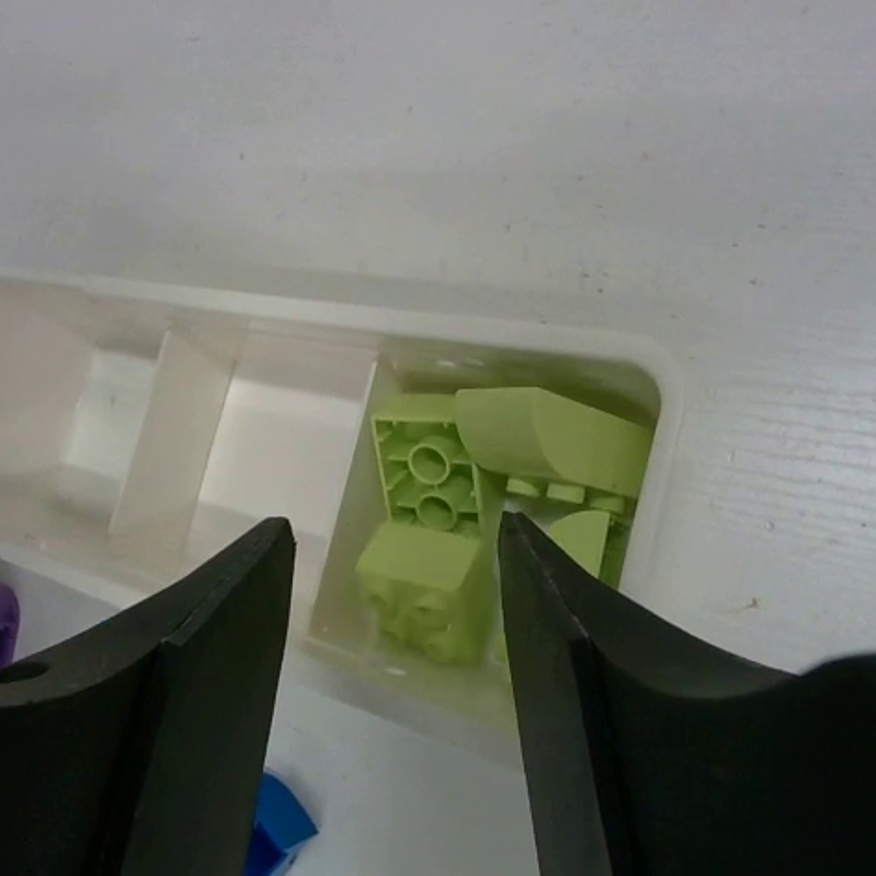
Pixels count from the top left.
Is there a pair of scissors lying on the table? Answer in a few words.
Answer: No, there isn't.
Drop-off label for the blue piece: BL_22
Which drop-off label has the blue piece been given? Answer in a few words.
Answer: BL_22
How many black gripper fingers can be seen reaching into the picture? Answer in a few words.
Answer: Two fingers
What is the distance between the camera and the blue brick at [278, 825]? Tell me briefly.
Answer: Its depth is about 23.0 centimeters.
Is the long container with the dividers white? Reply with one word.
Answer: Yes
